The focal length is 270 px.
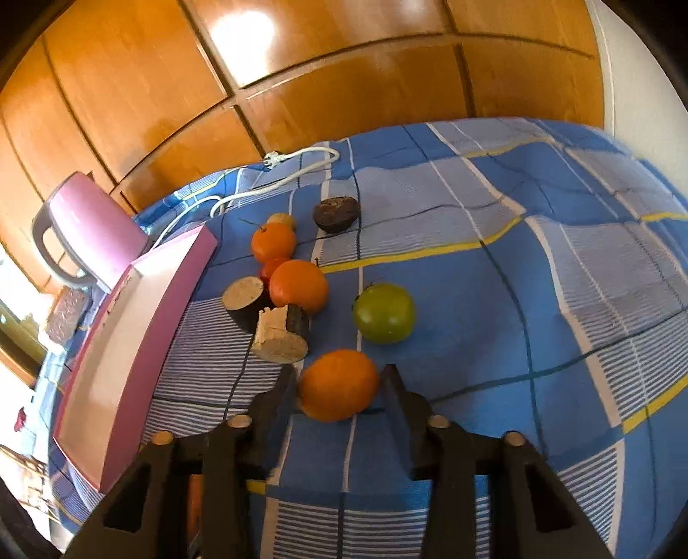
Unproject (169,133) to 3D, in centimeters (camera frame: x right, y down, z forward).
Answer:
(-33.3, -33.0, 36.6)

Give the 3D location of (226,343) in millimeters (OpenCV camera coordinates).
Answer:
(-85, 33, 188)

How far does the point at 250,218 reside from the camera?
0.30m

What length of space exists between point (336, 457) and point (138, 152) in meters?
0.64

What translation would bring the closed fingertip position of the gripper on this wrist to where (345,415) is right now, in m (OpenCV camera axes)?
(0.002, 0.015, -0.018)

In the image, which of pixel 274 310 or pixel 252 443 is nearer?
pixel 252 443

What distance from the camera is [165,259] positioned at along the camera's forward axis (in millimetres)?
309

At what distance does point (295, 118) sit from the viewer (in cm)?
37.5

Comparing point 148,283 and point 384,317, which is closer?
point 384,317

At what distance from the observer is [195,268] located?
0.25m

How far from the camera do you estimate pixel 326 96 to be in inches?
13.58

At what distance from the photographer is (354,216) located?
0.746 ft

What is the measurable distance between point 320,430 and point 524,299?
132 millimetres

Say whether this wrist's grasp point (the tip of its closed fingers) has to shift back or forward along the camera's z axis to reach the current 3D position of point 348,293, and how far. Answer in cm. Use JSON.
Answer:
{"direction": "forward", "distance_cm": 5.2}

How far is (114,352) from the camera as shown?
236 mm

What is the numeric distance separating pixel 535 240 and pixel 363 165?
22.5cm

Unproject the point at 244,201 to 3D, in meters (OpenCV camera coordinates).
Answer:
(-0.122, -0.128, 0.314)

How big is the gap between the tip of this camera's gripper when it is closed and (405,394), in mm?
43

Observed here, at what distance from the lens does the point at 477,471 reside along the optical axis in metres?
0.06

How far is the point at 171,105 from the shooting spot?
322mm

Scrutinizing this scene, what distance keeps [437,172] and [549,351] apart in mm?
218

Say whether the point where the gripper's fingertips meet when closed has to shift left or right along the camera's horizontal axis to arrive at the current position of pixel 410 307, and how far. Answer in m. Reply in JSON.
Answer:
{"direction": "right", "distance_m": 0.037}

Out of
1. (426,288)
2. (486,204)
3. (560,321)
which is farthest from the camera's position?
(486,204)

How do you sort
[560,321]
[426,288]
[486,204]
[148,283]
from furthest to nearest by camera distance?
[148,283]
[486,204]
[426,288]
[560,321]

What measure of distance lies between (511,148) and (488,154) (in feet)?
0.13

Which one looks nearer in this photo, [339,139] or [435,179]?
[435,179]

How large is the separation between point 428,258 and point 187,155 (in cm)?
50.7
